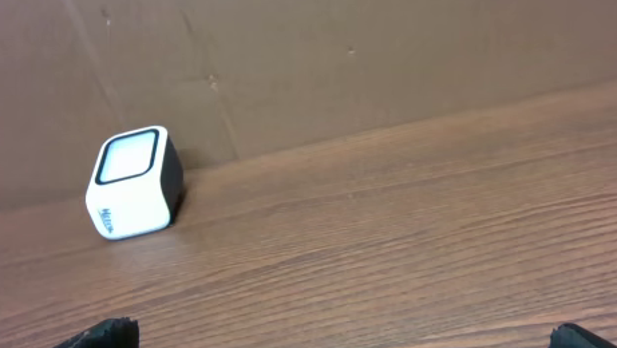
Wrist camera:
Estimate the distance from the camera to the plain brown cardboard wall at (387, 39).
575mm
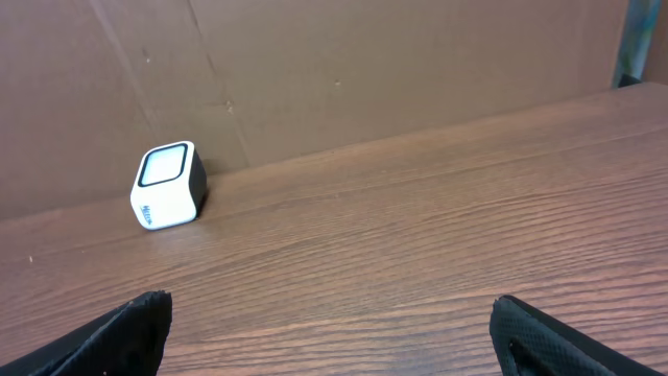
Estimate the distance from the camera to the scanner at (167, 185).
491mm
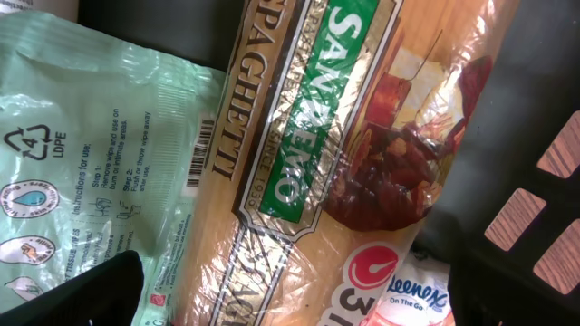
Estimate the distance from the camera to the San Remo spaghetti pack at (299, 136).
84mm
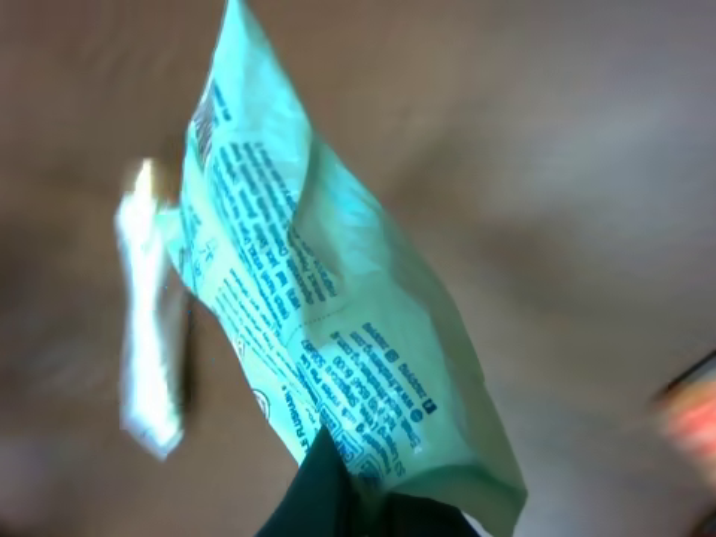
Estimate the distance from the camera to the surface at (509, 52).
295mm
